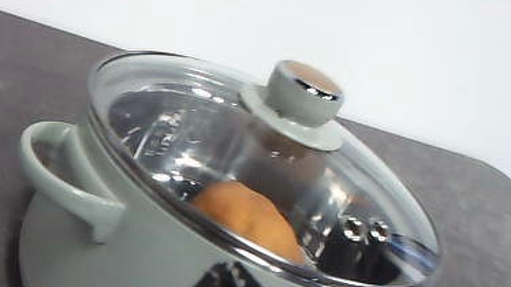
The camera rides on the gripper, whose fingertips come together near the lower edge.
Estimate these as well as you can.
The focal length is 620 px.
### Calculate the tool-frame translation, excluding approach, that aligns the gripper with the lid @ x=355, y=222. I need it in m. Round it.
You'd move 0.09 m to the right and 0.13 m down.

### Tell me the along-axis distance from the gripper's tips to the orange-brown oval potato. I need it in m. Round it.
I'd say 0.24 m.

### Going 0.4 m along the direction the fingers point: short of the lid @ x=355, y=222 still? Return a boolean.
False

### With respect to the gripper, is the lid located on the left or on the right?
right

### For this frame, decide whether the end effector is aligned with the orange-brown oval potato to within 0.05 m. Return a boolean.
False

